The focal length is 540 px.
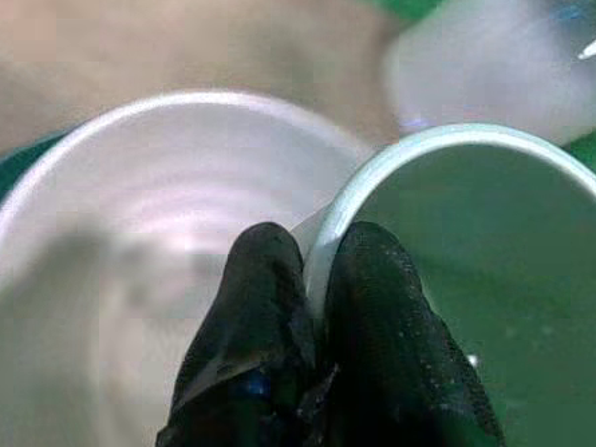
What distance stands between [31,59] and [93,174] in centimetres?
8.9

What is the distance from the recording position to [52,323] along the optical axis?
14.4 cm

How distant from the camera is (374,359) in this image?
6.3 cm

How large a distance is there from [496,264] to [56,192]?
0.349 ft

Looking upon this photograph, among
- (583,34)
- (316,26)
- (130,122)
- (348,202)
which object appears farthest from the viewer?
(316,26)

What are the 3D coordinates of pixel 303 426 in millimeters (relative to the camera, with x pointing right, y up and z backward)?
(1, -23, -63)

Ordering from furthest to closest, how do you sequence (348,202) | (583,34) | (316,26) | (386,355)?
(316,26), (583,34), (348,202), (386,355)

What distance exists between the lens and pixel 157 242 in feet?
0.573

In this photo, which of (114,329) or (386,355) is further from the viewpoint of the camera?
(114,329)

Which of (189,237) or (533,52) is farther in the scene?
(533,52)

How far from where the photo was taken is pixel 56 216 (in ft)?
0.438

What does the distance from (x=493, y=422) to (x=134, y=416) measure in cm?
13.0

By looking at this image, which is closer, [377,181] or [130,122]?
[377,181]

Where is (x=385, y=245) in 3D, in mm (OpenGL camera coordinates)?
(13, -3, -80)

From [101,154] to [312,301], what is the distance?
88 millimetres

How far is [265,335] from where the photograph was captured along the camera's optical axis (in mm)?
63

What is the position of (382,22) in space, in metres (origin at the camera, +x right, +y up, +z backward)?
(0.048, 0.116, -0.312)

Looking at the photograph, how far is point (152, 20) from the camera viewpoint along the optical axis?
231 mm

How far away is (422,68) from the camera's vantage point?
0.945ft

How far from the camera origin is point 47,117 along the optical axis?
19.5 centimetres

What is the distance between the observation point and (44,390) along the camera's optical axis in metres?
0.137

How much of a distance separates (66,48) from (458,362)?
0.650ft

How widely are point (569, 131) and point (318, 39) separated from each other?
5.24 inches
